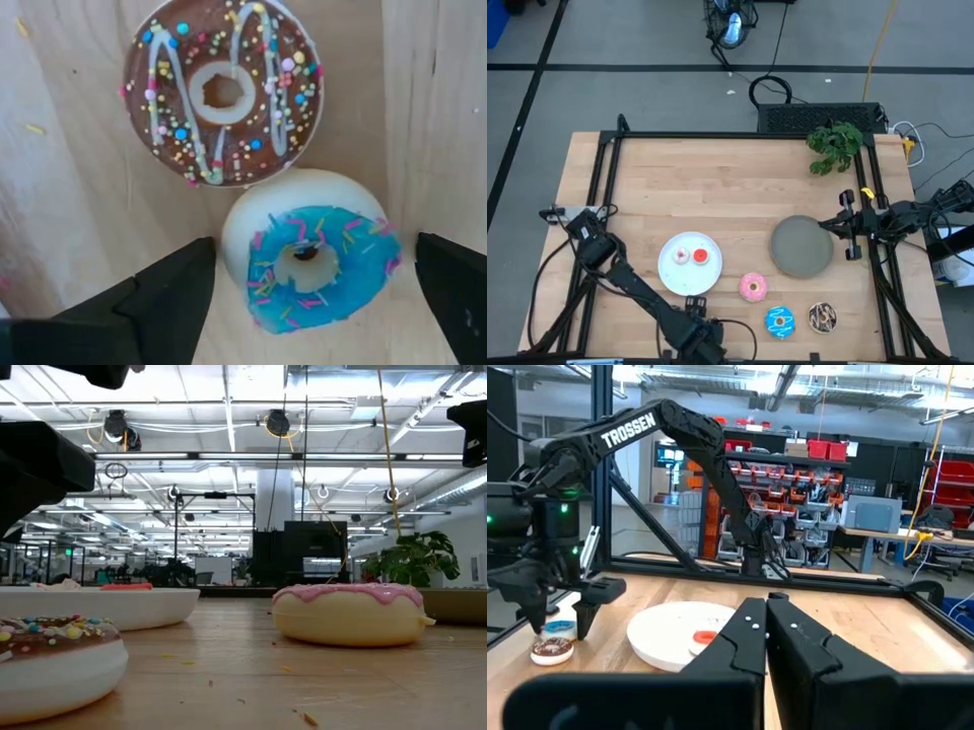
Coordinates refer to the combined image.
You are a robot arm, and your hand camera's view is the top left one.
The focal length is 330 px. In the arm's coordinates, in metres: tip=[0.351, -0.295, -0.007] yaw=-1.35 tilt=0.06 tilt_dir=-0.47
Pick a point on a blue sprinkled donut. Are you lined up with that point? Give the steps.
Blue sprinkled donut: pixel (308, 254)
Where the gripper would land: (312, 243)
Offset right in the picture ≈ -0.003 m
Offset up in the picture ≈ 0.002 m
Picture right, in the arm's axes = (cos(yaw), sin(yaw)) = (cos(-1.35), sin(-1.35)) = (0.219, -0.976)
Picture up, in the arm's axes = (-sin(yaw), cos(yaw)) = (0.976, 0.219)
Move = offset right · picture right + offset up · picture up = -0.003 · (0.219, -0.976) + 0.002 · (0.976, 0.219) = (0.001, 0.003) m
Target = tip + move = (0.351, -0.295) + (0.001, 0.003) = (0.352, -0.292) m
Distance to move = √(0.001² + 0.003²) = 0.003 m
Lined up (within 0.02 m)? 0.003 < 0.02, so yes
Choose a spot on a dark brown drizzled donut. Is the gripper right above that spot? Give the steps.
Dark brown drizzled donut: pixel (220, 92)
Where the gripper would land: (312, 243)
Offset right in the picture ≈ -0.026 m
Offset up in the picture ≈ 0.049 m
Picture right, in the arm's axes = (cos(yaw), sin(yaw)) = (cos(-1.35), sin(-1.35)) = (0.219, -0.976)
Picture up, in the arm's axes = (-sin(yaw), cos(yaw)) = (0.976, 0.219)
Move = offset right · picture right + offset up · picture up = -0.026 · (0.219, -0.976) + 0.049 · (0.976, 0.219) = (0.042, 0.036) m
Target = tip + move = (0.351, -0.295) + (0.042, 0.036) = (0.393, -0.259) m
Distance to move = √(0.042² + 0.036²) = 0.055 m
Lined up (within 0.02 m)? 0.055 ≥ 0.02, so no
